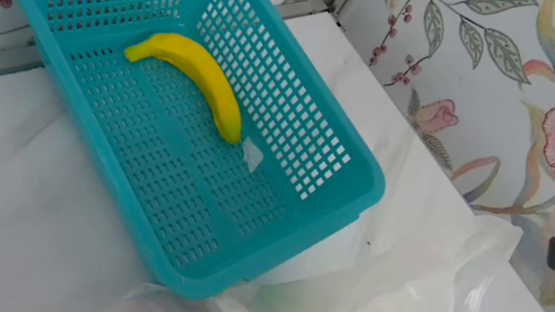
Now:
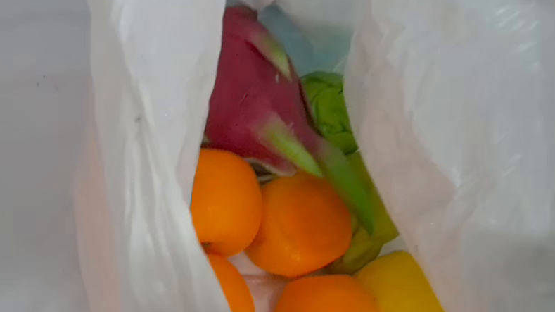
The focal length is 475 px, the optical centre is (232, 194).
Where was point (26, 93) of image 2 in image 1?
out of view
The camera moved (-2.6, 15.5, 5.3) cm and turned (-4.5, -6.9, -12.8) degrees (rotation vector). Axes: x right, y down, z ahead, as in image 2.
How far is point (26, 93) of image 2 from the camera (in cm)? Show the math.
Same point in image 1: out of view, so can't triangulate
Depth by eye: about 31.8 cm
